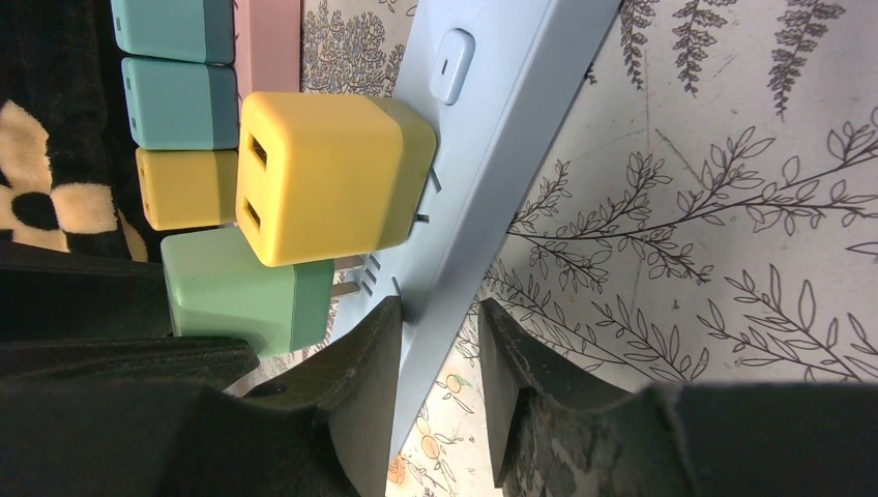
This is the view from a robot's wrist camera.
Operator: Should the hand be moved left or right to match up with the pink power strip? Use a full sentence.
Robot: To line up with the pink power strip, the gripper must shift left.
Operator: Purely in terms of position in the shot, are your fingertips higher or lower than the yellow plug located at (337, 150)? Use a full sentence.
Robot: In the shot, the fingertips appear lower than the yellow plug located at (337, 150).
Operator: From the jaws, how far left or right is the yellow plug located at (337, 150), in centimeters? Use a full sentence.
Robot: The side-to-side move that centers the gripper on the yellow plug located at (337, 150) is 2.4 cm to the left.
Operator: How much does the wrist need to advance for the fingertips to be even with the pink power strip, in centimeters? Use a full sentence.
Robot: Along where the gripper points, the separation between its tips and the pink power strip is 13.2 cm.
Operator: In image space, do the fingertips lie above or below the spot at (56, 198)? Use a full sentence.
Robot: In the photo, the fingertips are below the spot at (56, 198).
